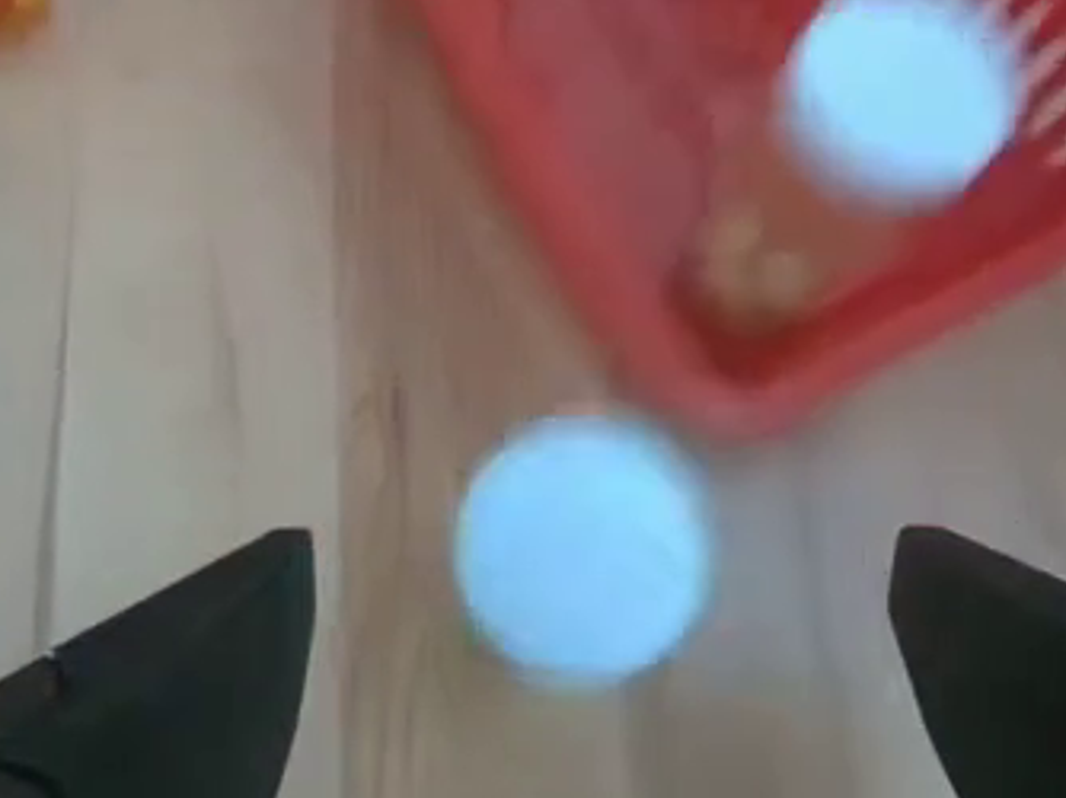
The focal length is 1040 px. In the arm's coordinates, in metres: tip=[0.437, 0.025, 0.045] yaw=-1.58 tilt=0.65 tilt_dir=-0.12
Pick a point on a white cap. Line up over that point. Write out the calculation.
White cap: at (904, 62)
Where the gripper would land: (592, 577)
Gap right in the image ≈ 0.034 m
Gap up in the image ≈ 0.057 m
Image right, in the arm's axes = (cos(yaw), sin(yaw)) = (cos(-1.58), sin(-1.58)) = (-0.009, -1.000)
Image up, in the arm's axes = (-sin(yaw), cos(yaw)) = (1.000, -0.009)
Move = gap right * image right + gap up * image up = 0.034 * (-0.009, -1.000) + 0.057 * (1.000, -0.009) = (0.057, -0.035) m
Goal = tip + move = (0.437, 0.025) + (0.057, -0.035) = (0.494, -0.010) m
Distance to move = sqrt(0.057^2 + (-0.035)^2) = 0.067 m
Already lined up (within 0.02 m)? 0.067 >= 0.02, so no
